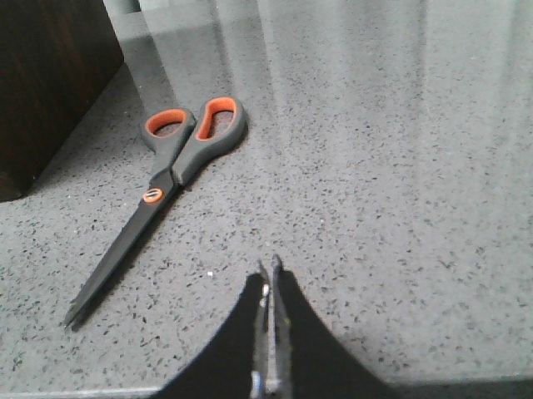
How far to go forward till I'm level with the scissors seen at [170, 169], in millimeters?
Around 142 mm.

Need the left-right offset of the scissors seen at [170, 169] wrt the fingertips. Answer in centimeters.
Left: 6.1 cm.

